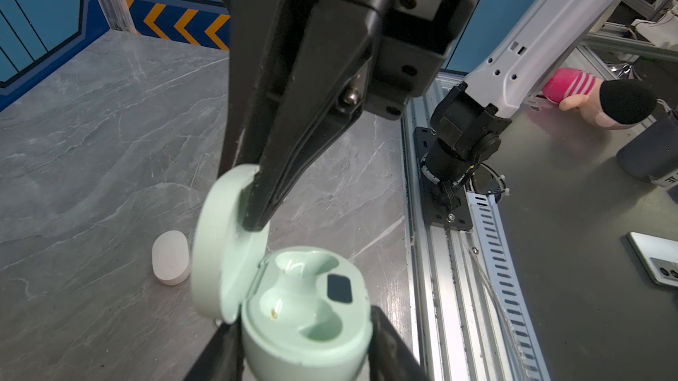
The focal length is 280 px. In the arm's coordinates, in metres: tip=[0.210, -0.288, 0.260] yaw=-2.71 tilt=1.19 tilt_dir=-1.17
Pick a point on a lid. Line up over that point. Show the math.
Lid: pixel (217, 246)
Spot straight below the gripper: (302, 324)
Error right in the image ≈ -0.024 m
Error up in the image ≈ 0.009 m
Image right, in the arm's axes = (cos(yaw), sin(yaw)) = (cos(-2.71), sin(-2.71)) = (-0.908, -0.418)
Image up, in the arm's axes = (-sin(yaw), cos(yaw)) = (0.418, -0.908)
Move = error right * image right + error up * image up = -0.024 * (-0.908, -0.418) + 0.009 * (0.418, -0.908) = (0.026, 0.002) m
New position = tip + move = (0.210, -0.288) + (0.026, 0.002) = (0.236, -0.286) m
Distance to move = sqrt(0.026^2 + 0.002^2) = 0.026 m
Lined up before the move (within 0.02 m)? 0.026 >= 0.02, so no
